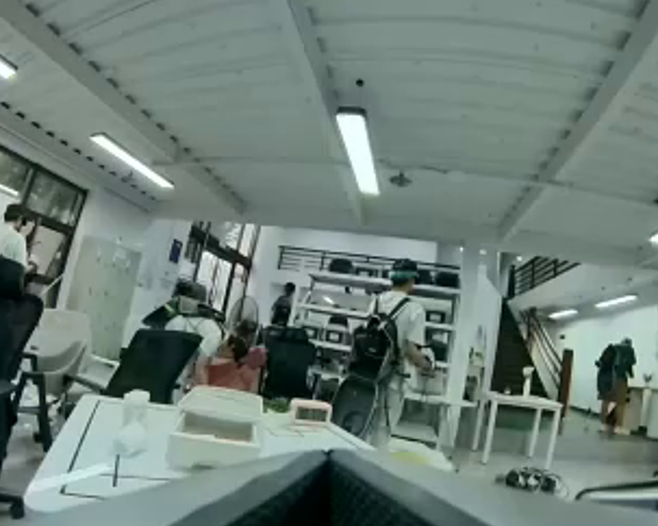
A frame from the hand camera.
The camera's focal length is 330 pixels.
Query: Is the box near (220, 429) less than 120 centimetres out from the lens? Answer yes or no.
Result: Yes.
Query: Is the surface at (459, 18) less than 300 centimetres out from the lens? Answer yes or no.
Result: Yes.
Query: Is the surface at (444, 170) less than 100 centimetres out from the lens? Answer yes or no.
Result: No.
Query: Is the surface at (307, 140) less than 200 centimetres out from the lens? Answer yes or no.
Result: No.
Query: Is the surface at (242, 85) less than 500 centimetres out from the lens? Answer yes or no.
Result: Yes.
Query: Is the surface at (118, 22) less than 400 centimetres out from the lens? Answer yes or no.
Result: Yes.
